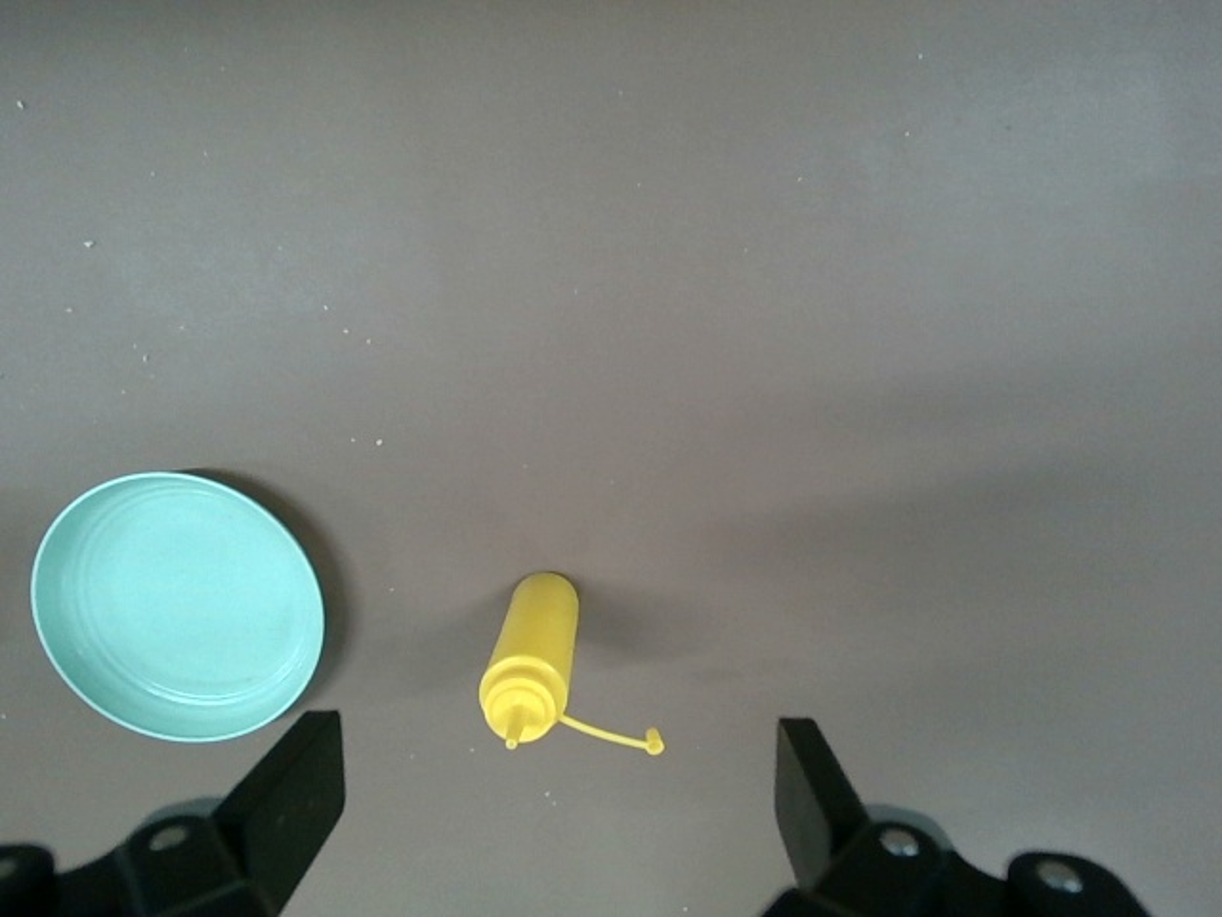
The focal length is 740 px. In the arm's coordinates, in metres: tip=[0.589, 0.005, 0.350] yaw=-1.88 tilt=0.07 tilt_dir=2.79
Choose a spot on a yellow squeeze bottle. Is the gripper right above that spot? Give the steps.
Yellow squeeze bottle: at (524, 686)
Going straight down, the gripper lands at: (596, 456)
Offset right in the image ≈ -0.038 m
Offset up in the image ≈ -0.096 m
Image right, in the arm's axes = (cos(yaw), sin(yaw)) = (cos(-1.88), sin(-1.88)) = (-0.304, -0.953)
Image up, in the arm's axes = (-sin(yaw), cos(yaw)) = (0.953, -0.304)
Move = offset right · image right + offset up · image up = -0.038 · (-0.304, -0.953) + (-0.096) · (0.953, -0.304) = (-0.080, 0.065) m
Target = tip + move = (0.589, 0.005) + (-0.080, 0.065) = (0.509, 0.070) m
Distance to move = √((-0.080)² + 0.065²) = 0.103 m
Lined up (within 0.02 m)? 0.103 ≥ 0.02, so no
